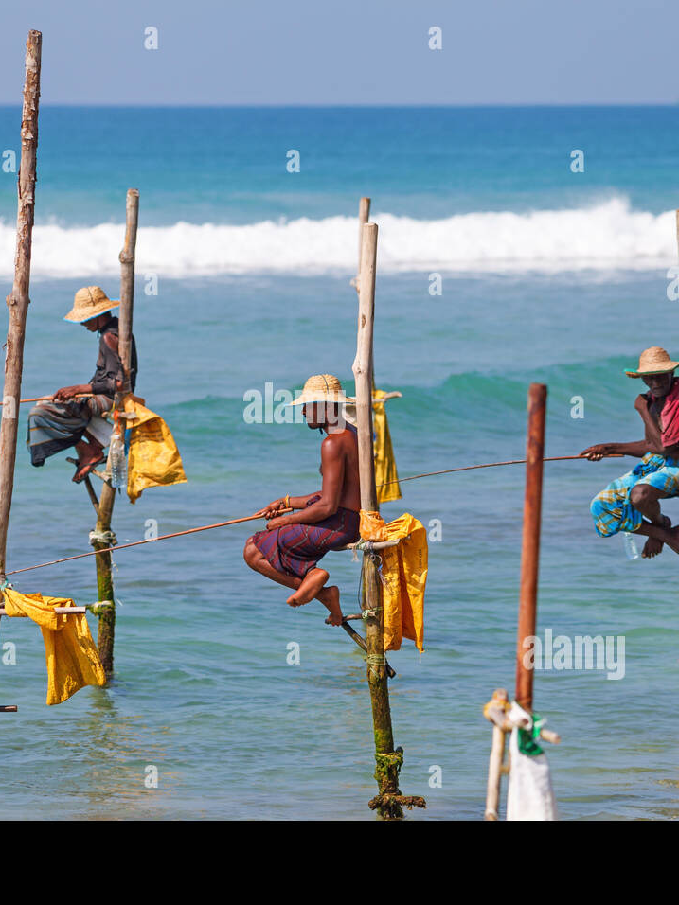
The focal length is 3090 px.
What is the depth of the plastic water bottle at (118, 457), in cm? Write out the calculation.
Opposite edges: (123, 429), (118, 488)
Real size ≈ 36.3 cm
Size in the image = √((123 − 118)² + (488 − 429)²) = 59 px
Distance = focal length × real size / size in the image = 3090 × 36.3 / 59 = 1901.1 cm
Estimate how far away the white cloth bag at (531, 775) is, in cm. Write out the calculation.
Opposite edges: (519, 729), (518, 820)
Real size ≈ 30.6 cm
Size in the image = √((519 − 518)² + (820 − 729)²) = 91 px
Distance = focal length × real size / size in the image = 3090 × 30.6 / 91 = 1039.1 cm
